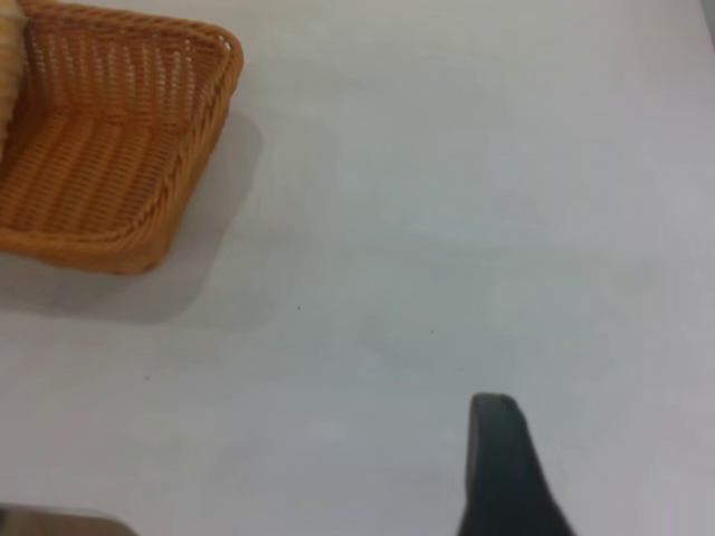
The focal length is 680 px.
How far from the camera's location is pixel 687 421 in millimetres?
440

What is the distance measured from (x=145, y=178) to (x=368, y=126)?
18.0 cm

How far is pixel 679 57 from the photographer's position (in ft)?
1.977

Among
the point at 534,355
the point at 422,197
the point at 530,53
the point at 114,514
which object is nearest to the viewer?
the point at 114,514

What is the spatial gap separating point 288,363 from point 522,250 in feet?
0.625

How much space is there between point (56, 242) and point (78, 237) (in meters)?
0.012

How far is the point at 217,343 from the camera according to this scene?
459 millimetres

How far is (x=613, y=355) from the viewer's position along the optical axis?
0.461 m

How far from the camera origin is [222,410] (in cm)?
43.6

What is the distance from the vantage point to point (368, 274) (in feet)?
1.602

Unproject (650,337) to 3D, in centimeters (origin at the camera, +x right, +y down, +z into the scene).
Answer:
(20.4, 4.4, 46.9)

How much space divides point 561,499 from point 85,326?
1.069 ft

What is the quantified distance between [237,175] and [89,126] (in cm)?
12.4

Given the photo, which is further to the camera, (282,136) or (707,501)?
(282,136)

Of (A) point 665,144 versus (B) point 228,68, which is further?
(A) point 665,144

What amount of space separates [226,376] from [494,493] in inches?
14.64

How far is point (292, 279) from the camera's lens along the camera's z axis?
0.484m

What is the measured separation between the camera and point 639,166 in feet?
1.777

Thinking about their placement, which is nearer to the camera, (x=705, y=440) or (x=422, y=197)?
(x=705, y=440)

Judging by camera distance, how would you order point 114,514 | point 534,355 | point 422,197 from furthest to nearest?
point 422,197
point 534,355
point 114,514

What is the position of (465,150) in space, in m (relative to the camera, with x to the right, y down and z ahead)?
(0.091, -0.099, 0.547)

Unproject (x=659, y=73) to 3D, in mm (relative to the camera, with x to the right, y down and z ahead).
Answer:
(266, -173, 593)

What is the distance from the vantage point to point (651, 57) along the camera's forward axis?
60.2cm
